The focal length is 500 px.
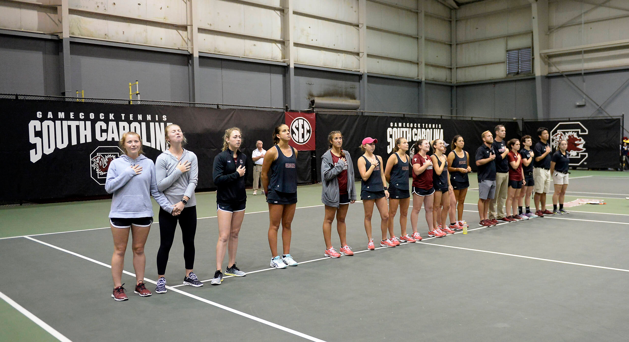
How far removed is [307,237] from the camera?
8570 mm

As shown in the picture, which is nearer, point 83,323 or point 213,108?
point 83,323

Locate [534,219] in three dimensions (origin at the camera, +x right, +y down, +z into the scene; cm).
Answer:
(451, 100, 1034)

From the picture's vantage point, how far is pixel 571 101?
94.4ft

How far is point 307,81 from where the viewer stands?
25.6 metres

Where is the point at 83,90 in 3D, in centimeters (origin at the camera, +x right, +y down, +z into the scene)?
(-855, -298, 1864)

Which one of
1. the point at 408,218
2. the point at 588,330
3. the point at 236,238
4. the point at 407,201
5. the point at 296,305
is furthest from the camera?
the point at 408,218

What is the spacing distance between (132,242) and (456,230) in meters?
6.02

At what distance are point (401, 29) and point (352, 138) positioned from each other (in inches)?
492

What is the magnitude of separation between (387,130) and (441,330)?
17.9 metres

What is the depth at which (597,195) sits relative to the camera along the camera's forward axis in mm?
14719

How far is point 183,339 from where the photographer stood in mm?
4074

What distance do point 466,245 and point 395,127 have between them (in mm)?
14571

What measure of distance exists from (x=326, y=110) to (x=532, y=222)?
50.3 ft

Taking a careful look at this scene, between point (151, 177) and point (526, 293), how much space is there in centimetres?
410

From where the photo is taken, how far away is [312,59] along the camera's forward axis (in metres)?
25.7

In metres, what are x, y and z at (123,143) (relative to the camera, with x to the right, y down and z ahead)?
(-1.92, -0.27, 5.06)

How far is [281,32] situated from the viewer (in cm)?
2444

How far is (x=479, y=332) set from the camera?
415 cm

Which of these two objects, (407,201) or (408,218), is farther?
(408,218)

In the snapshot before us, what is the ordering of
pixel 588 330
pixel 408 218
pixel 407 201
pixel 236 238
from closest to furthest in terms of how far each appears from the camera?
pixel 588 330 → pixel 236 238 → pixel 407 201 → pixel 408 218

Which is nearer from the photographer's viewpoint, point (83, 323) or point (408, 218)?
point (83, 323)

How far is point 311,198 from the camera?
579 inches
